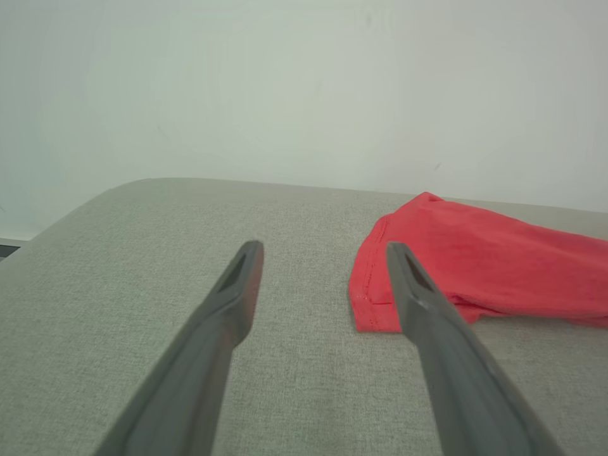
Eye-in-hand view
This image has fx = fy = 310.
Weighing the spot at pixel [106, 88] against the spot at pixel [485, 270] for camera distance, the nearer is the spot at pixel [485, 270].
Measured in 3D, the distance from the spot at pixel [106, 88] to the spot at pixel [128, 170] is 16.3 cm.
The spot at pixel [0, 243] sits 76.8 cm from the camera.
Relative to the camera, the spot at pixel [128, 170] sits at a depth of 68.1 cm.
The distance from the spot at pixel [0, 243] to the spot at pixel [502, 183] is 120.8 cm.
From where the picture was taken, the spot at pixel [502, 183] is about 64.4 cm away.
Relative to the camera, the spot at pixel [159, 94] sits at a depth of 60.6 cm.
